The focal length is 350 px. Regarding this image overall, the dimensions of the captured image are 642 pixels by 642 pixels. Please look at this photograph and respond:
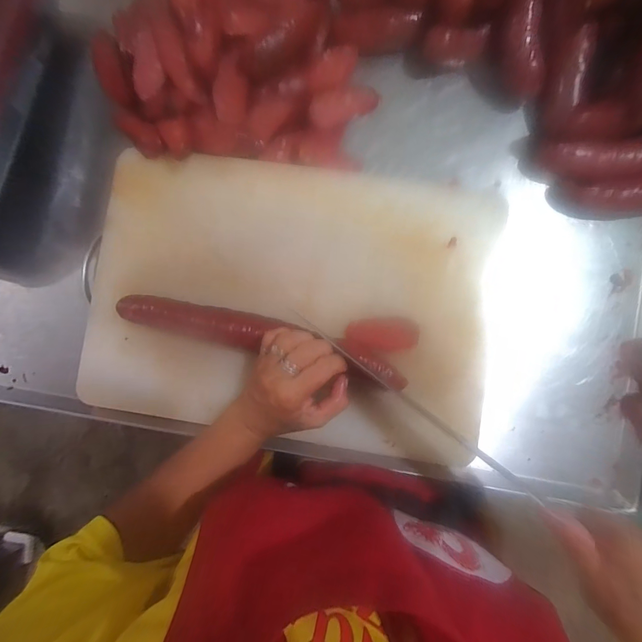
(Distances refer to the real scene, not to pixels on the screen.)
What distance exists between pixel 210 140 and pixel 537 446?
51.2cm

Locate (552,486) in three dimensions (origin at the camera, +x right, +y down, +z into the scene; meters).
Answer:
(0.268, 0.192, 0.411)

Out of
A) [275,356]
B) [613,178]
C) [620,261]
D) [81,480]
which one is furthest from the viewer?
[81,480]

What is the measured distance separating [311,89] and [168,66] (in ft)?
0.501

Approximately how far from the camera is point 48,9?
400 mm

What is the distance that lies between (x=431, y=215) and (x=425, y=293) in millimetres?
83

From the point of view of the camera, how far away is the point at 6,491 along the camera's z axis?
129.7 cm

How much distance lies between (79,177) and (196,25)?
0.242 meters

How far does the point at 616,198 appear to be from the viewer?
0.363 m

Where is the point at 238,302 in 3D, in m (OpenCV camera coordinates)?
(-0.093, -0.020, 0.397)

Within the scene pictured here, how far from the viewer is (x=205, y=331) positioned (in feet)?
1.197

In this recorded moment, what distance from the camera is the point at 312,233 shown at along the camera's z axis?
0.398m

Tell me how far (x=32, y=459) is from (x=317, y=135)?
61.30 inches

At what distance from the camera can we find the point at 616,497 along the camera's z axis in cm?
38.8

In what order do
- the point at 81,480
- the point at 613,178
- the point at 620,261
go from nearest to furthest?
the point at 613,178, the point at 620,261, the point at 81,480

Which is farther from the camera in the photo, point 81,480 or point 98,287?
point 81,480

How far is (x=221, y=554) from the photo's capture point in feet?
0.719

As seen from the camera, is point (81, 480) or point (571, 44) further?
point (81, 480)

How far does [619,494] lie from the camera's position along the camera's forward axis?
38.8 centimetres

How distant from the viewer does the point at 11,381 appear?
0.434m

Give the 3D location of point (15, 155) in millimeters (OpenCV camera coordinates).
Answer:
(-350, -189, 406)

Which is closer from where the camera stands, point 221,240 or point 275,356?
point 275,356

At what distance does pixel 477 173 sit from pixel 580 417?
305mm
